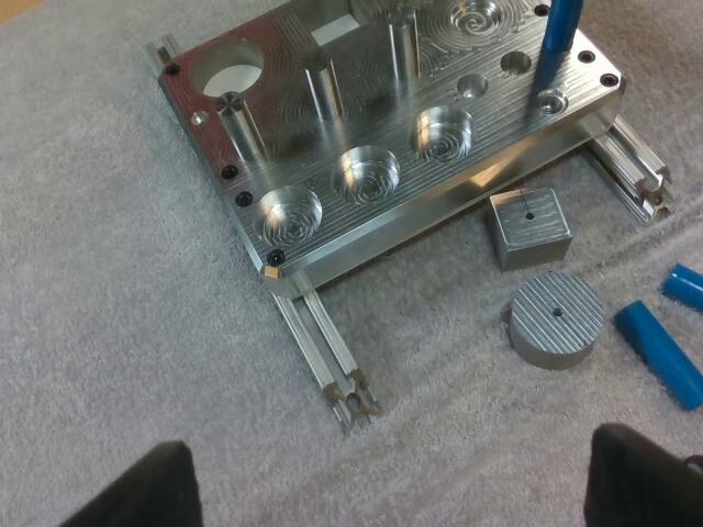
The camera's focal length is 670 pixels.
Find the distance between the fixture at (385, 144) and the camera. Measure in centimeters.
I'd say 39.9 cm.
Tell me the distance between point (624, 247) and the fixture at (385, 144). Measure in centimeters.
I'd say 16.0 cm.
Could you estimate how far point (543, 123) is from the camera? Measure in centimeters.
39.1 cm.
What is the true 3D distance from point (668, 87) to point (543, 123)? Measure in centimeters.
Straight line: 13.1 cm.
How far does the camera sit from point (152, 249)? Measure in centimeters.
Somewhere near 45.4 cm.
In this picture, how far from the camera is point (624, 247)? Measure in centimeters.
Approximately 41.4 cm.
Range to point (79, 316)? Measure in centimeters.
Around 43.8 cm.
